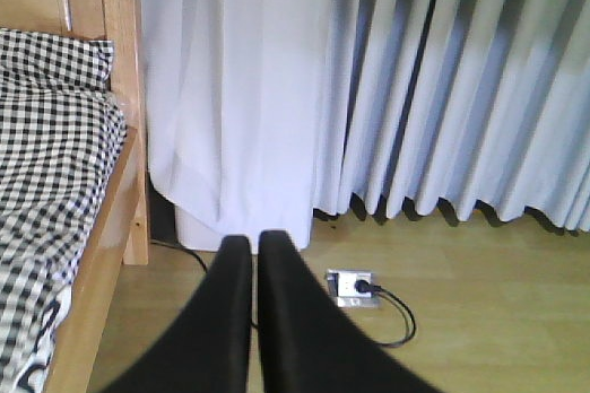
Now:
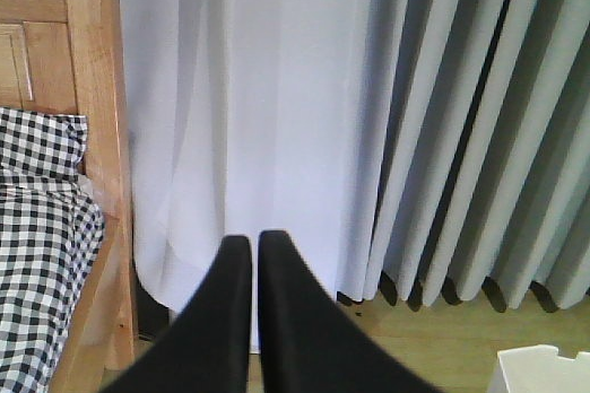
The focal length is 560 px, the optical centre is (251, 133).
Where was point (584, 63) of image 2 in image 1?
[512, 9]
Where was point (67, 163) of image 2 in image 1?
[98, 78]
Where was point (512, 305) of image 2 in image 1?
[462, 218]
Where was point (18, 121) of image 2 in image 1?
[60, 44]
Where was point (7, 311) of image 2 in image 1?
[66, 162]
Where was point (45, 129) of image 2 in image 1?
[81, 51]
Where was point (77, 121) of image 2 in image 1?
[105, 45]
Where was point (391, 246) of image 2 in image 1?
[360, 170]
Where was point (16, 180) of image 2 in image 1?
[60, 88]
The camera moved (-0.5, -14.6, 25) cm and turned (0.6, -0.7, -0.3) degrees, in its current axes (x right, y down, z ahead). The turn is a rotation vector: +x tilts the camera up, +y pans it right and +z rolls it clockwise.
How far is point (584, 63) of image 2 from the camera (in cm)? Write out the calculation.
Match in image 1: (512, 9)
Lens distortion: small
Corrected for the turn = (512, 9) rotated by (-0.6, 0.7, 0.3) degrees = (520, 16)
Shift in x = 520 - 584 = -64 px
Pixels from centre = 520 - 251 = 269 px
Depth = (focal length * move right - pixels from centre * move ahead) / shift = (560 * (-0.5) - 269 * 25) / (-64) = (-280 - 6725) / (-64) = -7005 / (-64) = 109.5 cm
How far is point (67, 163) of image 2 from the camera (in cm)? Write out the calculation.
Match in image 1: (98, 78)
Lens distortion: small
Corrected for the turn = (98, 78) rotated by (-0.6, 0.7, 0.3) degrees = (106, 83)
Shift in y = 83 - 163 = -80 px
Pixels from centre = 83 - 133 = -50 px
Depth = (focal length * move down - pixels from centre * move ahead) / shift = (560 * (-14.6) - (-50) * 25) / (-80) = (-8176 - (-1250)) / (-80) = -6926 / (-80) = 86.6 cm
